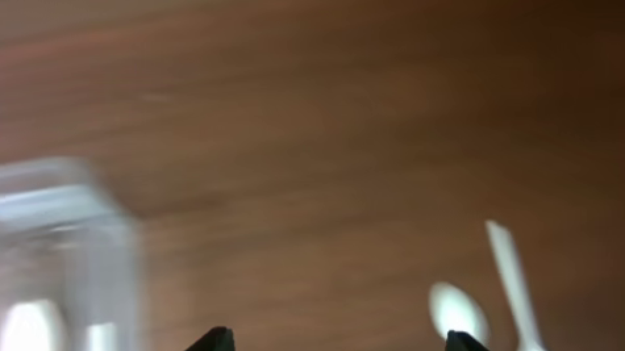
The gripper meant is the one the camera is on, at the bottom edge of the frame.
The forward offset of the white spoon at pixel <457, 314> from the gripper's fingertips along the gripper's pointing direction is 20.6cm.
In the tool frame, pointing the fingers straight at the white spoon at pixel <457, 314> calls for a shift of 9.6cm right and 16.6cm down.
